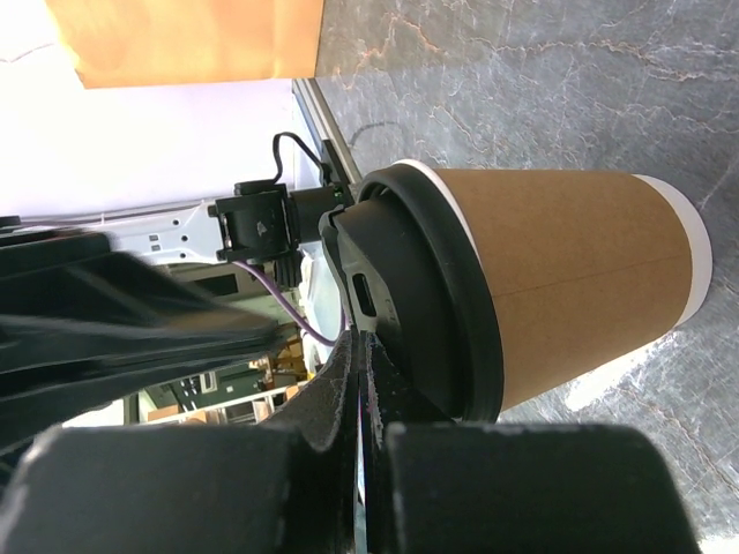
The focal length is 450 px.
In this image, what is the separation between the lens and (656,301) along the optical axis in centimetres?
13.4

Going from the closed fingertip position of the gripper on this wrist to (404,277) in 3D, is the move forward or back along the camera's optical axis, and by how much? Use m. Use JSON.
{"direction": "back", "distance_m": 0.041}

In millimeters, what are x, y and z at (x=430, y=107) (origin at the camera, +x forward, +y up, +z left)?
(307, 116, -43)

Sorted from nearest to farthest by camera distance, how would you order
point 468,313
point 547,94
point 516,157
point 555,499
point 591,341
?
point 555,499 < point 468,313 < point 591,341 < point 547,94 < point 516,157

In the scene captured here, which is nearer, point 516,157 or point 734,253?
point 734,253

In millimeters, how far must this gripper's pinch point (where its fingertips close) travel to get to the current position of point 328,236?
37

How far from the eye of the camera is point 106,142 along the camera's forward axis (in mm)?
698

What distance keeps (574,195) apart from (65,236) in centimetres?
18.1

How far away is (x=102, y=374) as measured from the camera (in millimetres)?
141

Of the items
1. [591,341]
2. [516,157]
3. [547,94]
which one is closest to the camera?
[591,341]

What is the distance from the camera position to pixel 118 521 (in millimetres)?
30

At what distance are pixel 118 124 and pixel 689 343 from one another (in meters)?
0.77

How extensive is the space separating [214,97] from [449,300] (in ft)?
2.36

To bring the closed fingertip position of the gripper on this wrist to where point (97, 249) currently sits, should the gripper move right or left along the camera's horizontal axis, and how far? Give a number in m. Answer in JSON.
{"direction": "left", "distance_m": 0.106}

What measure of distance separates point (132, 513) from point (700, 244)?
166 millimetres

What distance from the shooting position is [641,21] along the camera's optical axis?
0.498 feet

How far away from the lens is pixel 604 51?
0.17 metres

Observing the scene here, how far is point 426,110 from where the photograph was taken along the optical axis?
0.31 m

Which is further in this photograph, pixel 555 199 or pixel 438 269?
pixel 555 199

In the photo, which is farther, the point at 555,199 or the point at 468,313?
the point at 555,199

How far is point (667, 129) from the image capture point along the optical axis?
15.0 centimetres

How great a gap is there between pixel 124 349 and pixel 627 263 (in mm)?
153

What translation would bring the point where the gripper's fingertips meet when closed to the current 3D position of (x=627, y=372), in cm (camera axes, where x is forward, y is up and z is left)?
(3.8, -1.8, -11.0)

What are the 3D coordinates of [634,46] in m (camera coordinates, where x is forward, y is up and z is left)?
(0.156, 0.081, -0.093)

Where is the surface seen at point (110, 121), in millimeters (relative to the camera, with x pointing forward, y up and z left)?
(677, 237, 389)

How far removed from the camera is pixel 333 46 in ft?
1.61

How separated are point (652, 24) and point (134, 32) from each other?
493mm
